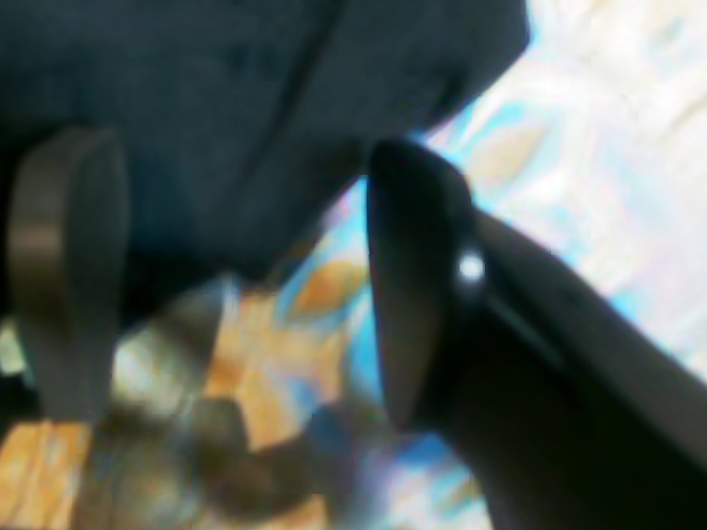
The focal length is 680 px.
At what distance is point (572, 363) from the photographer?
0.237 feet

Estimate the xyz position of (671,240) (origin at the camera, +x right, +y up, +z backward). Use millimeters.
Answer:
(62, 5, -150)

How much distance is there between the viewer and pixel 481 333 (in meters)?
0.08

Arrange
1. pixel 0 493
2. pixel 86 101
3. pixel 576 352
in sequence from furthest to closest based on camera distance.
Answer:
pixel 0 493, pixel 86 101, pixel 576 352

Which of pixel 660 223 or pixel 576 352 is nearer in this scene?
pixel 576 352

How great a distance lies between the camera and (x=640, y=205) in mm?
149

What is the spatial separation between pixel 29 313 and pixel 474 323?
2.06 inches

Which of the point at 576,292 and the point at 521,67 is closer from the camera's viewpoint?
the point at 576,292

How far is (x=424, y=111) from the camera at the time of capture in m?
0.13

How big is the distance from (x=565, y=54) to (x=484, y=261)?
78 mm

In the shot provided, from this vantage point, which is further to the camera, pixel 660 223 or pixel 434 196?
pixel 660 223

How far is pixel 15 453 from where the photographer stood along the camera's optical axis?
141 millimetres

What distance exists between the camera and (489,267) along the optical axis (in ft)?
0.28

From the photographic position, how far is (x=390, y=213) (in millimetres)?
99

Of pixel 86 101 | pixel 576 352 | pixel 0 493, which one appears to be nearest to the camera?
pixel 576 352

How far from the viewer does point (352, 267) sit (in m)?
0.14

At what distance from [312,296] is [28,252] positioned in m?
0.08

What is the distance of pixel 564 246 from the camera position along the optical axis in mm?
148

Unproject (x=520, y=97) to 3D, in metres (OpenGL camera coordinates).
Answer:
(0.033, 0.034, -0.144)

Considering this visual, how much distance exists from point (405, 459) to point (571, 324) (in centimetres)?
8.2

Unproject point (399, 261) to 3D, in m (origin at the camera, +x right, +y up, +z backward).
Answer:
(0.006, 0.001, -0.097)

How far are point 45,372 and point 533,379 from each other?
0.06 meters

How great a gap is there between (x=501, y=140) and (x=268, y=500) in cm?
8.9
